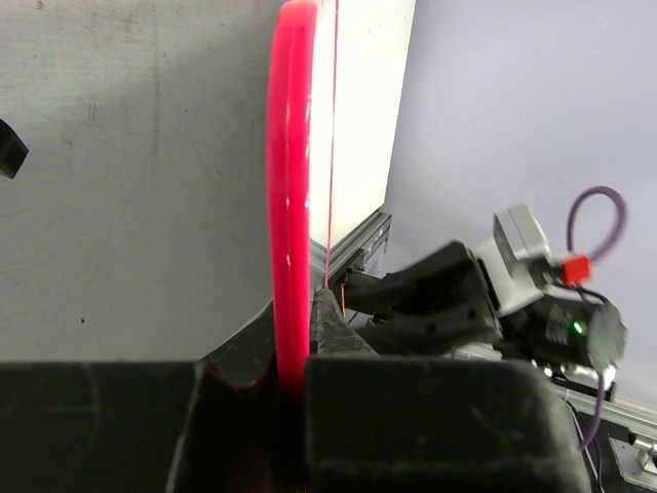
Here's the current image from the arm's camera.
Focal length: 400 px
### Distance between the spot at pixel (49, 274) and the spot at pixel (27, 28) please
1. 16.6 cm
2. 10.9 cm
2. 10.9 cm

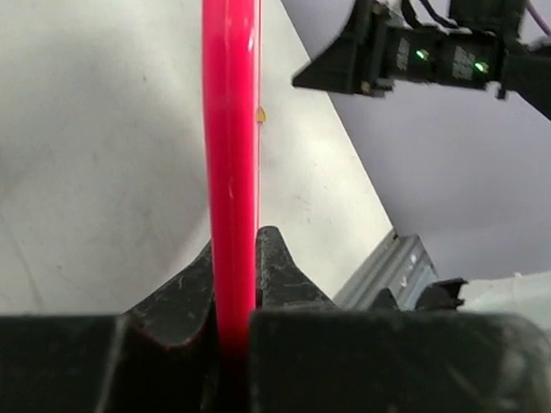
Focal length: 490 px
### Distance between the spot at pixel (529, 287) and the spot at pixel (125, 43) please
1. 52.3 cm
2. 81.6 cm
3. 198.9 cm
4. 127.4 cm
1. 52.3 cm

